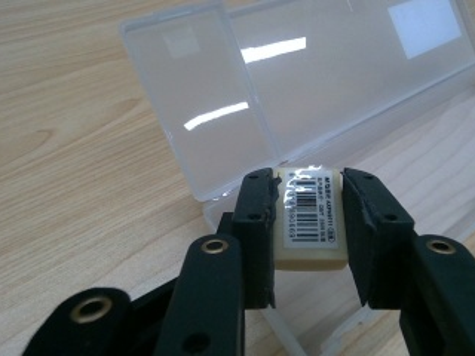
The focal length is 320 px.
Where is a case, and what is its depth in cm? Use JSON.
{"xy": [331, 83], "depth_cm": 16.2}
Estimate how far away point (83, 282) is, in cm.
12.9
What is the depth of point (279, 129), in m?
0.147
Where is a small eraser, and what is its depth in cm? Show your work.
Pixel: (309, 232)
Endpoints: (310, 168), (310, 270)
Apparent size = 270 - 168 = 102 px
Actual size ≈ 3.1 cm
Depth = focal length * actual size / apparent size = 320 * 3.1 / 102 = 9.7 cm
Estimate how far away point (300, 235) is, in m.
0.088
